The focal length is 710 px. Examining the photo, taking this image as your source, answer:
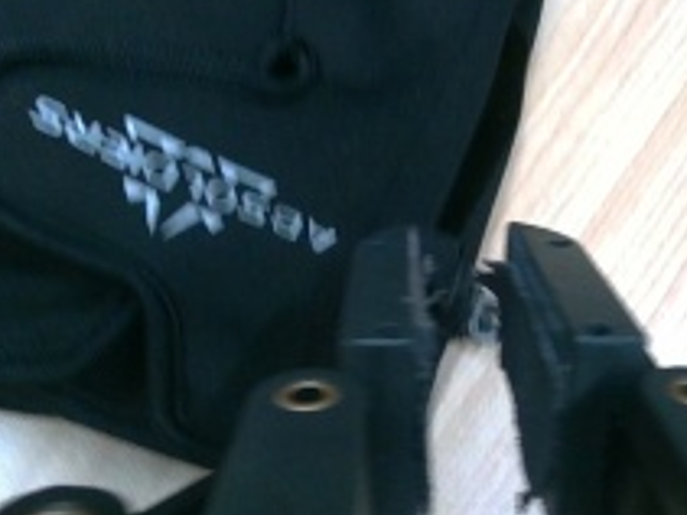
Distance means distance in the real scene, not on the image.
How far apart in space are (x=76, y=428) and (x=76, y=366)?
0.023 m

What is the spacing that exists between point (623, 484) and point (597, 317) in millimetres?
19

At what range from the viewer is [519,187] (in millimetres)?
160

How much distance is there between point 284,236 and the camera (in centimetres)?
12.4

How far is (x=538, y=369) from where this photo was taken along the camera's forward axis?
8.4cm

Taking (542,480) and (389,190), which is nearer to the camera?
(542,480)

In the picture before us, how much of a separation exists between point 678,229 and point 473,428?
2.71 inches

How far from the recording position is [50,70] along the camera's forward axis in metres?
0.121

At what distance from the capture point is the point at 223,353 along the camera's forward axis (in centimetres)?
11.8

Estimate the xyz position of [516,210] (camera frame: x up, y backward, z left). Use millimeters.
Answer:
(11, -157, -39)

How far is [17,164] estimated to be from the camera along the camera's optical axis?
4.52 inches

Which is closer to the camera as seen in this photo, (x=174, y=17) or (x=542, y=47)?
(x=174, y=17)

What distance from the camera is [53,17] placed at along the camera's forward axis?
0.124m

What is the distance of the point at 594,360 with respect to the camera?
0.250 feet

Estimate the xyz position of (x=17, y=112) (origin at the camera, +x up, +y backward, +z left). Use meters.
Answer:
(0.022, -0.117, 0.051)

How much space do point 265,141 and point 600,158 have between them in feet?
0.272

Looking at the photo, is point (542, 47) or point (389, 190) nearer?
point (389, 190)

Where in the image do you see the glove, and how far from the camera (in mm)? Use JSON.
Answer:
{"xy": [157, 151], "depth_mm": 121}
